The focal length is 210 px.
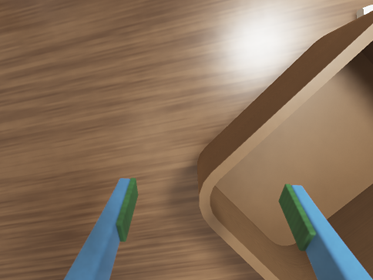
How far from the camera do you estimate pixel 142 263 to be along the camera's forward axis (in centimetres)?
24.4

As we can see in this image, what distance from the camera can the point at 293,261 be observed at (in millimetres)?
209

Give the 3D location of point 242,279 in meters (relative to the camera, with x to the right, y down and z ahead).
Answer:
(0.061, 0.156, 0.243)

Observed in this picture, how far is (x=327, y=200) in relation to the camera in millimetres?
221

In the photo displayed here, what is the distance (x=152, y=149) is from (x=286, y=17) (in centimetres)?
17.5

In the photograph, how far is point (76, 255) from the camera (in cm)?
24.5

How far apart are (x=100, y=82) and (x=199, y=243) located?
7.88 inches

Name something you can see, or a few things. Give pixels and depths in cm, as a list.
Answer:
- bin (331, 157): 21.4 cm

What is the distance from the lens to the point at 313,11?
0.20 m

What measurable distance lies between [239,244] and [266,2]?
0.20 metres

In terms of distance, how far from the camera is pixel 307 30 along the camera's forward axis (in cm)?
19.8

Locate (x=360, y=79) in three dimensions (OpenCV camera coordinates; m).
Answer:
(0.157, -0.055, 0.201)

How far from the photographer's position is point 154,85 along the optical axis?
0.21 m

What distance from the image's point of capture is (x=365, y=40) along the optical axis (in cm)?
12.4
